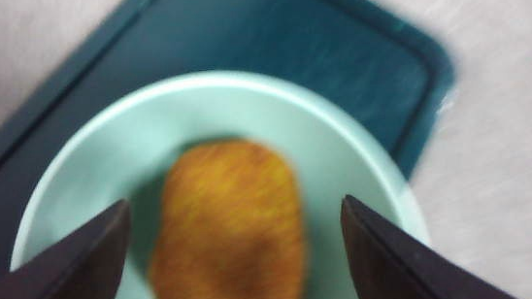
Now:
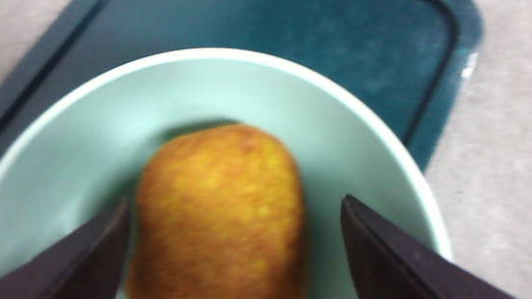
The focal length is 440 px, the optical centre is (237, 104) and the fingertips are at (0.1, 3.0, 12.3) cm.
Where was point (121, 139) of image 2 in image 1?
[147, 147]
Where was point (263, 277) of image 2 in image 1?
[268, 267]
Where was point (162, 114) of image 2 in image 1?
[181, 128]
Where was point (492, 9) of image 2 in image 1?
[462, 60]
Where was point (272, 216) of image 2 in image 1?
[277, 217]
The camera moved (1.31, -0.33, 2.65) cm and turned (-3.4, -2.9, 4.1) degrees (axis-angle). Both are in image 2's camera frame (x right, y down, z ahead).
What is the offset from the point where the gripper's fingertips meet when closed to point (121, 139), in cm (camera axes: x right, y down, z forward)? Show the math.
Match in image 1: (147, 147)
Lens distortion: small
Without the rotation = (147, 147) rotated by (3.4, 2.9, -4.1) degrees = (173, 126)
Parallax in x = 173 - 121 = 52 px
Pixels from centre = 173 - 237 = -64 px
Depth = (focal length × move right - pixels from centre × move ahead) / parallax = (440 × 1.31 - (-64) × 2.65) / 52 = (576.4 - (-169.6)) / 52 = 746 / 52 = 14.3 cm
Right of the camera = (x - centre x) × depth / focal length = (121 - 237) × 14.3 / 440 = -3.8 cm
Down from the camera = (y - centre y) × depth / focal length = (139 - 104) × 14.3 / 440 = 1.1 cm
From the fingertips = (right, down, depth) - fingertips = (-3.8, 1.1, 14.3) - (0.1, 3.0, 12.3) = (-3.9, -1.9, 2.0) cm
Is that point where the fingertips would close? no
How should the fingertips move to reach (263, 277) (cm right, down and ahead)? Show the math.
Match in image 1: (268, 267)
Lens distortion: small
Without the rotation = (268, 267) rotated by (3.4, 2.9, -4.1) degrees = (300, 235)
Parallax in y = 235 - 277 = -42 px
Pixels from centre = 235 - 104 = 131 px
Depth = (focal length × move down - pixels from centre × move ahead) / parallax = (440 × (-0.33) - 131 × 2.65) / (-42) = (-145.2 - 347.15) / (-42) = -492.35 / (-42) = 11.7 cm
Right of the camera = (x - centre x) × depth / focal length = (263 - 237) × 11.7 / 440 = 0.7 cm
Down from the camera = (y - centre y) × depth / focal length = (277 - 104) × 11.7 / 440 = 4.6 cm
From the fingertips = (right, down, depth) - fingertips = (0.7, 4.6, 11.7) - (0.1, 3.0, 12.3) = (0.6, 1.6, -0.6) cm
Is that point where the fingertips would close? maybe
